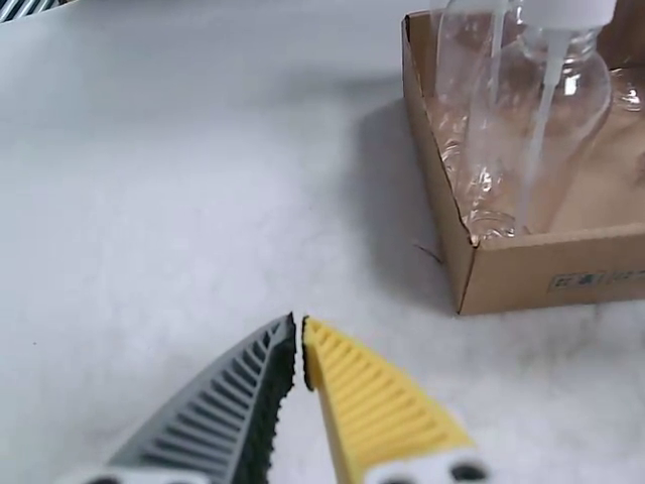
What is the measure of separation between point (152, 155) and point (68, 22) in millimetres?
202

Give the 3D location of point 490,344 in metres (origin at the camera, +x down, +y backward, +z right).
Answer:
(0.042, -0.188, 0.069)

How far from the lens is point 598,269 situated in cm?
17.3

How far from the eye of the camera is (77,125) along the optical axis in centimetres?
30.4

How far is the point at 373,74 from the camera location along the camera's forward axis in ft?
0.991

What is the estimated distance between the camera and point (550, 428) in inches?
6.59

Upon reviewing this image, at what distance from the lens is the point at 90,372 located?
20.1 centimetres

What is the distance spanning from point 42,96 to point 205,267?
20.9 cm

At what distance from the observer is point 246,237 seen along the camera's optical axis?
0.236 meters

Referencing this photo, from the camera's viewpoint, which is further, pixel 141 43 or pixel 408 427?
pixel 141 43

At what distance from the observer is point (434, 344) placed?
19.1 cm

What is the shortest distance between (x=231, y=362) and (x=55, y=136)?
0.873 feet

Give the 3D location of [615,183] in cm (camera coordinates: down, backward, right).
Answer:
(-3.0, -22.5, 14.4)

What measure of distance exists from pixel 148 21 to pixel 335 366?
36.6 cm

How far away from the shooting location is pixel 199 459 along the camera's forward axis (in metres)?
0.080

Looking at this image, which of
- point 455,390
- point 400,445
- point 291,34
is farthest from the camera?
point 291,34

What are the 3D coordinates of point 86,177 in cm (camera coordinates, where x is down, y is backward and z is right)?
(-3.9, -27.4, -14.2)

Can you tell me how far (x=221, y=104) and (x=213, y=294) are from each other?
0.472ft

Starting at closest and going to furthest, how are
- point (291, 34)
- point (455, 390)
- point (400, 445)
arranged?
1. point (400, 445)
2. point (455, 390)
3. point (291, 34)

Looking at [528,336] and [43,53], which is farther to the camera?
[43,53]

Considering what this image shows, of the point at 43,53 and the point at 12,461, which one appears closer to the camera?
the point at 12,461

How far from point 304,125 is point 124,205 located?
0.115 meters

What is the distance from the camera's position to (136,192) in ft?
0.863
